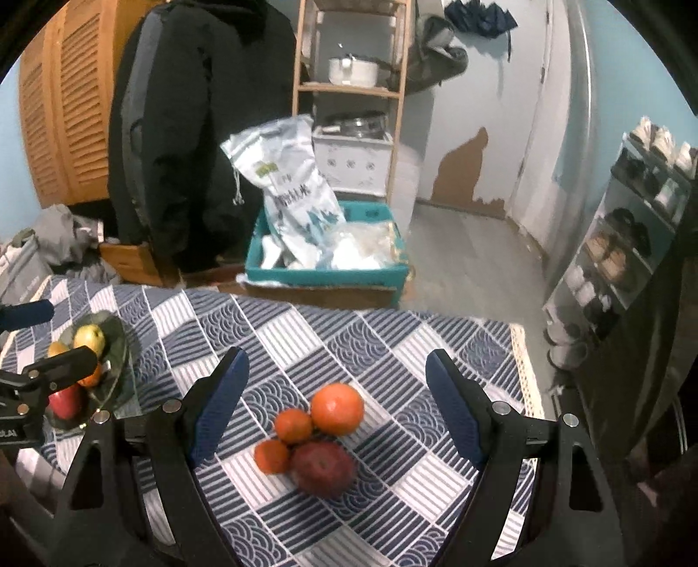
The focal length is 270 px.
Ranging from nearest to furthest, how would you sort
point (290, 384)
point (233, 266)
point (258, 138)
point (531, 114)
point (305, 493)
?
point (305, 493), point (290, 384), point (258, 138), point (233, 266), point (531, 114)

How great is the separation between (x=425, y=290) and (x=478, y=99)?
3.739 ft

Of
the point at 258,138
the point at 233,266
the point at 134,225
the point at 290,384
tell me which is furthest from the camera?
the point at 233,266

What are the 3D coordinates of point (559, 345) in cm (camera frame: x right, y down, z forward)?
(88.1, 25.2, 77.5)

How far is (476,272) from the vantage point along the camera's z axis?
115.1 cm

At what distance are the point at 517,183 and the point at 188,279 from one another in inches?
75.21

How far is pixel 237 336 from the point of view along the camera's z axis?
39.1 centimetres

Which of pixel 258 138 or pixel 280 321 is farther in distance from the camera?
pixel 258 138

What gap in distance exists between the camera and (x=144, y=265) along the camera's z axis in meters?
0.813

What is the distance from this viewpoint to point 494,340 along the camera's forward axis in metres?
0.390

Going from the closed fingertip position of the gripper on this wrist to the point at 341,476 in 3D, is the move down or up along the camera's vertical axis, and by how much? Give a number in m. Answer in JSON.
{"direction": "down", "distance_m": 0.163}

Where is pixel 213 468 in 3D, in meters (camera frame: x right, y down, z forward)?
(-0.153, 0.229, 0.246)

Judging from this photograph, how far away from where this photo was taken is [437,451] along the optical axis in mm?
284

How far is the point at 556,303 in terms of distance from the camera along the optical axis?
0.913 meters

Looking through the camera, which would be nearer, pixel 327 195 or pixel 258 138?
pixel 258 138

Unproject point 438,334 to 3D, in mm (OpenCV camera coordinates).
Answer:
(159, 83, 400)

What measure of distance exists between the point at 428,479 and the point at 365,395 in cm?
14.9

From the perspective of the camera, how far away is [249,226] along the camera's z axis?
66.3cm

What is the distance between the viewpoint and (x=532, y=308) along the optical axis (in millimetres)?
989

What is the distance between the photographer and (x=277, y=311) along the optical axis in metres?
0.413

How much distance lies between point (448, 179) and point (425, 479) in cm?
160.9

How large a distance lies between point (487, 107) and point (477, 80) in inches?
6.81

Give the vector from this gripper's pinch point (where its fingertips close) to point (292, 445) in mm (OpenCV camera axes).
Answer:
(-55, 155, 142)

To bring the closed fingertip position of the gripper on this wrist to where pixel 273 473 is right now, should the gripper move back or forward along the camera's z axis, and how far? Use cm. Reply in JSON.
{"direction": "forward", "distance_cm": 11.2}

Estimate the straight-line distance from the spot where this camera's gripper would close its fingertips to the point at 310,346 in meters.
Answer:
0.273

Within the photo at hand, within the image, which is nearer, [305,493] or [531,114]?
[305,493]

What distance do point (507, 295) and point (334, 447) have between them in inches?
43.81
